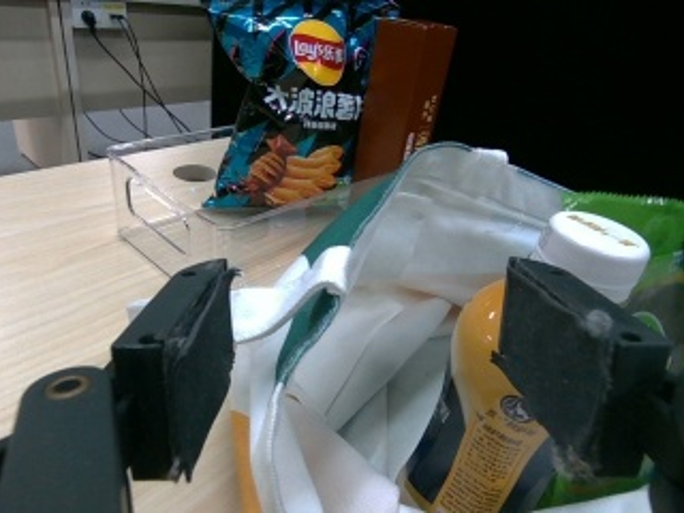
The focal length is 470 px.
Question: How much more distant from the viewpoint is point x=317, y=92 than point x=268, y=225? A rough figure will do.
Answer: Around 0.08 m, I think.

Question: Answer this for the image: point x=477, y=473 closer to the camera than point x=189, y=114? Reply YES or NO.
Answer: YES

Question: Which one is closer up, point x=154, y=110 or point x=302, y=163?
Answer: Point x=302, y=163 is the nearer one.

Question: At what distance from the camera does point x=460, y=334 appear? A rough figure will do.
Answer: I'd estimate 0.17 m.

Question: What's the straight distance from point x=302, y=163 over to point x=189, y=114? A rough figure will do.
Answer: I get 1.56 m.

